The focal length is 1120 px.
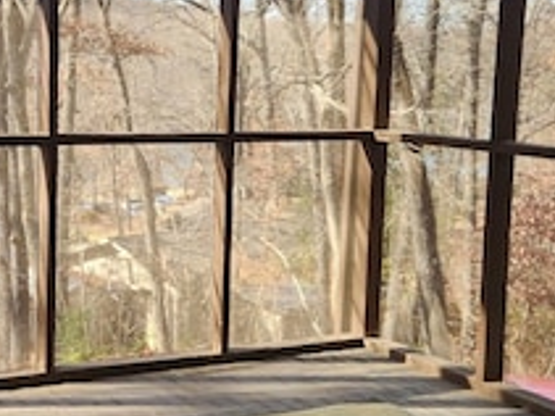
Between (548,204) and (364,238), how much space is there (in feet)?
5.69

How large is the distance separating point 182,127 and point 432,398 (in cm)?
327

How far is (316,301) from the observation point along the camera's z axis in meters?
8.72

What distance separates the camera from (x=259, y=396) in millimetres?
5186

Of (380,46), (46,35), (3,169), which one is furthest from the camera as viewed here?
(3,169)

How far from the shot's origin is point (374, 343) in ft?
20.1

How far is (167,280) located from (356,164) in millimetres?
2781

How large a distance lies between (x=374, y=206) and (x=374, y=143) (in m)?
0.34

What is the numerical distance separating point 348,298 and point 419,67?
213 cm

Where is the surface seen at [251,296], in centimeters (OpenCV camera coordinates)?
(-21, 68, 865)

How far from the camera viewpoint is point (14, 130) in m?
7.31

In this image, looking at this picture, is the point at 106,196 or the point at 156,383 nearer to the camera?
the point at 156,383

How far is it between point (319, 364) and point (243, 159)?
9.23 feet

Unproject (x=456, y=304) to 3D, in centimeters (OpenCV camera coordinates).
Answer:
(121, 66, 792)

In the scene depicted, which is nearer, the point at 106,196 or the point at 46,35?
the point at 46,35

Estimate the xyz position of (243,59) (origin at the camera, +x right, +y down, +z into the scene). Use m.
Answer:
(-0.25, -1.07, 8.12)

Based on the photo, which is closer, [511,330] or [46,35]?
[46,35]

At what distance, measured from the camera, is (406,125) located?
309 inches

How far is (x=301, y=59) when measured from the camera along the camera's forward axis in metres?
8.21

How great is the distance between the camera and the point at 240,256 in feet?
27.8

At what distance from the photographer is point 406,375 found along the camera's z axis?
5683 mm

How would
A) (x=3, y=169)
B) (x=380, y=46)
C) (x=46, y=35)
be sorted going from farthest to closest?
(x=3, y=169)
(x=380, y=46)
(x=46, y=35)

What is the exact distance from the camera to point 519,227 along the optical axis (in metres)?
7.44
